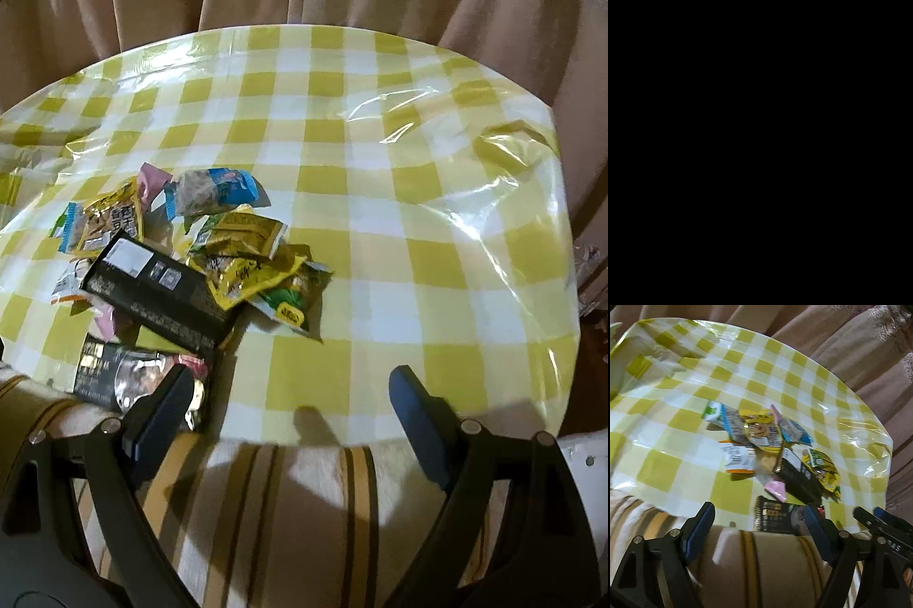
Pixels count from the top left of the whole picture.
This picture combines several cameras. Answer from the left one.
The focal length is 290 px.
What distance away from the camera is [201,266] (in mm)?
206

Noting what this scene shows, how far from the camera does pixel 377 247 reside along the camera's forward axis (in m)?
0.248

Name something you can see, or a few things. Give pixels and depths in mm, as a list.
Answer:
- black cracker packet (115, 374): 169 mm
- yellow-checked table (382, 234): 256 mm
- long black box (157, 291): 189 mm
- blue-and-white packet (213, 190): 251 mm

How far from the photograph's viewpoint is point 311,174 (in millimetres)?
300

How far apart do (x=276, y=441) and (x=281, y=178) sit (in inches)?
10.32

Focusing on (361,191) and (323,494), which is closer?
(323,494)

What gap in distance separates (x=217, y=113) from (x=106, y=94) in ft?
0.913

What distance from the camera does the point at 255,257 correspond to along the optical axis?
0.633ft

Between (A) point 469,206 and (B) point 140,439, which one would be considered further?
(A) point 469,206

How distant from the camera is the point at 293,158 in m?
0.316

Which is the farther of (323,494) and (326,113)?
(326,113)

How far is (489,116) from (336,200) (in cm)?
19.8

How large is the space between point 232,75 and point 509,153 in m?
0.421

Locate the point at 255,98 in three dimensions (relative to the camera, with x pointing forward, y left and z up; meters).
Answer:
(0.352, 0.071, 0.313)

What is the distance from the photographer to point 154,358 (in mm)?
175

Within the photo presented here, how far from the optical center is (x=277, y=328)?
0.207 m

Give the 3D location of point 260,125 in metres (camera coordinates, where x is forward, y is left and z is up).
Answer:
(0.346, 0.058, 0.251)

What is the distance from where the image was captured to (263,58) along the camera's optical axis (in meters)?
0.340
